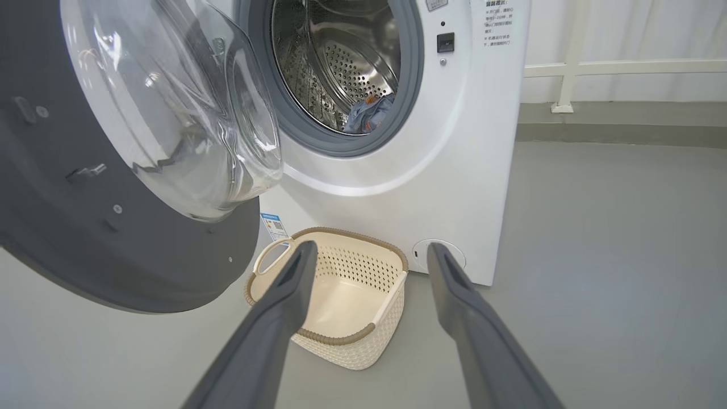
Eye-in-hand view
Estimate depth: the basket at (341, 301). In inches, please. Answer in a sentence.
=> It's about 23.1 inches away.
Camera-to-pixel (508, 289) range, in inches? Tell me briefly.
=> Depth: 21.1 inches.
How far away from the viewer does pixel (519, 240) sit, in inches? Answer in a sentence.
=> That's 25.0 inches.
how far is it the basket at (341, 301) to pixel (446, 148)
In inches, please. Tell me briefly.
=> Looks like 14.9 inches.
